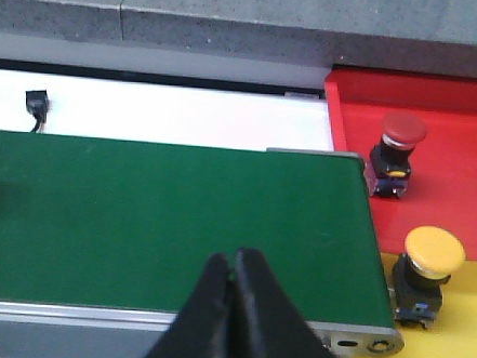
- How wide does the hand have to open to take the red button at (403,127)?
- 35 mm
